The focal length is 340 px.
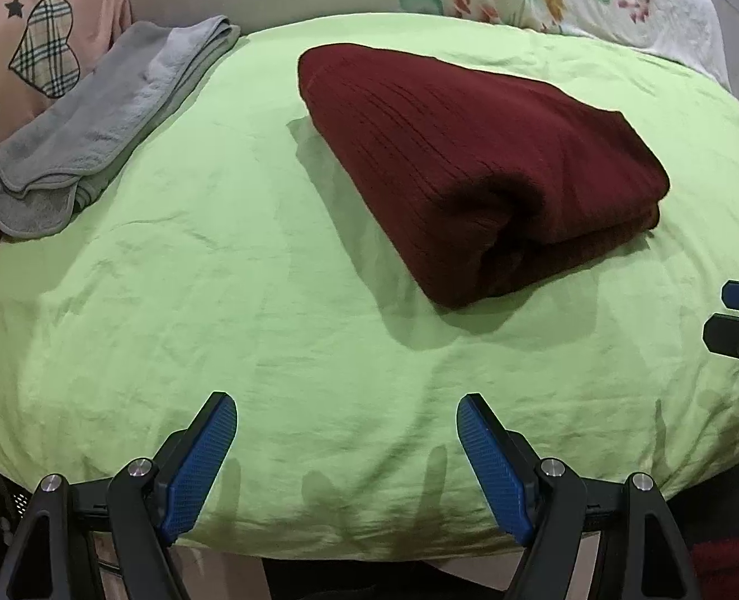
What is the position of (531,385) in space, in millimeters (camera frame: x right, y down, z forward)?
(77, 40, 149)

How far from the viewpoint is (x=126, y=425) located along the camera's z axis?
145mm

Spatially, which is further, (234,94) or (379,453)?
(234,94)

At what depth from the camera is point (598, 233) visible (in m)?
0.18

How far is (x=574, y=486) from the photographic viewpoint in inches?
2.55

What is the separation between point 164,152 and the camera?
307 mm

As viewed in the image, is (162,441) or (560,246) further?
(560,246)

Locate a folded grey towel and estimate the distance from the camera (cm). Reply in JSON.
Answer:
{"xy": [102, 125], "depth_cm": 28.3}

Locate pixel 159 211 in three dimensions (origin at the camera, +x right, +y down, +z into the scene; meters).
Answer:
(-0.171, -0.074, 0.240)

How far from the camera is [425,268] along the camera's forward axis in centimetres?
14.9

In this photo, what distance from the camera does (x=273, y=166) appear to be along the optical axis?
262mm

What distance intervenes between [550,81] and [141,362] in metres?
0.58

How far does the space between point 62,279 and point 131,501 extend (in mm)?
260

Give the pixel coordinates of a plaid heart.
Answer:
(48, 49)

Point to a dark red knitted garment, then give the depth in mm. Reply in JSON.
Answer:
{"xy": [475, 152], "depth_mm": 133}

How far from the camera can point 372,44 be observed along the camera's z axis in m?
0.41

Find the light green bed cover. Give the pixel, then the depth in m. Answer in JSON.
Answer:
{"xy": [241, 293], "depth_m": 0.187}

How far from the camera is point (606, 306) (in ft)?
0.55

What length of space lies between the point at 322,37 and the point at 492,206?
506mm

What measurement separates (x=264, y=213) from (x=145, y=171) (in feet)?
0.62
